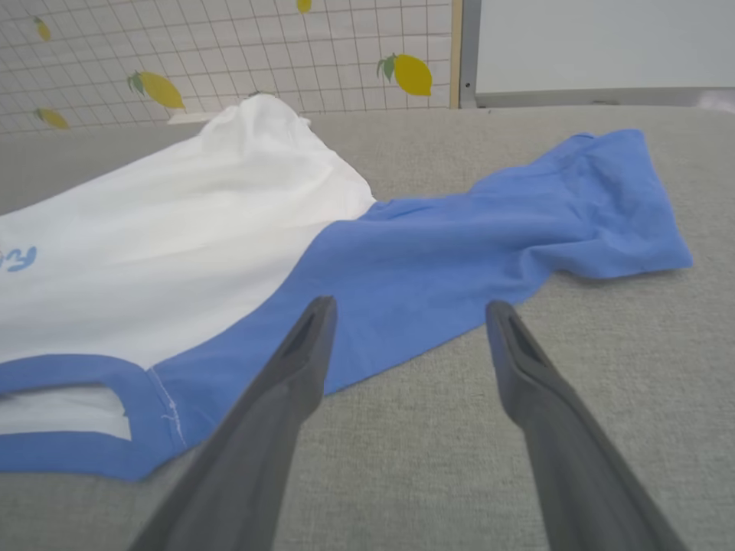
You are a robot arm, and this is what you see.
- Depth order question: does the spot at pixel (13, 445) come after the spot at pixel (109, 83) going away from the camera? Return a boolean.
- False
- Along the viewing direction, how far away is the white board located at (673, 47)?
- Roughly 84.3 cm
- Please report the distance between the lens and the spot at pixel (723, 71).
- Roughly 86.1 cm
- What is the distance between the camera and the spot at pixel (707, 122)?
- Roughly 32.7 cm
